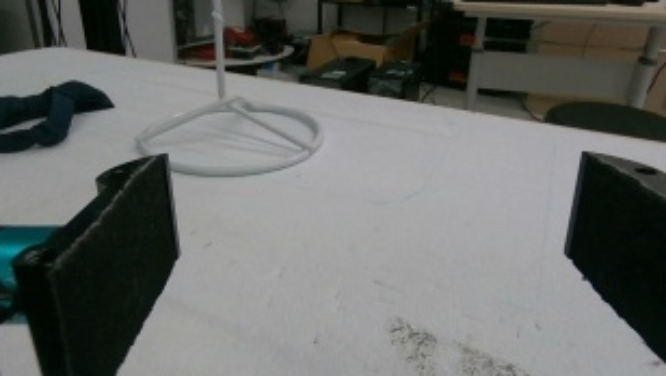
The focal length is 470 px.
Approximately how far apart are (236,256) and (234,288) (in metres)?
0.024

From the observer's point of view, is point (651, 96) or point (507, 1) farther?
point (651, 96)

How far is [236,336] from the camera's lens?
181 mm

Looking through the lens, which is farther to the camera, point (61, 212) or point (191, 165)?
point (191, 165)

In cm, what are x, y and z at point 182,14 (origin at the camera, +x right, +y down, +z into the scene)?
(-89.9, -104.1, 272.4)

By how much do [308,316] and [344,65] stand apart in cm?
172.4

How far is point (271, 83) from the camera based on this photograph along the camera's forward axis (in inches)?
19.89

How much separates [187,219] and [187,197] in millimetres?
24

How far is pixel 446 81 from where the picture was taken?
2.843m

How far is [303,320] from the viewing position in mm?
190

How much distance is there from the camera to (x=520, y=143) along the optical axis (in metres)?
0.365

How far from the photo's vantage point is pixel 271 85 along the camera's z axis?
1.617 feet

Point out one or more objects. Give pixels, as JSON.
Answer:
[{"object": "bow tie", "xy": [27, 117]}]

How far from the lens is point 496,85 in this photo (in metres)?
1.833

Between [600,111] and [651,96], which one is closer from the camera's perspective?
[600,111]

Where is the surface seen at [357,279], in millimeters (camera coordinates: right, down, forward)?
(11, 41, 213)

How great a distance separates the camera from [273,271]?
0.216 m

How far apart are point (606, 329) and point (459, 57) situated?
2.764 m
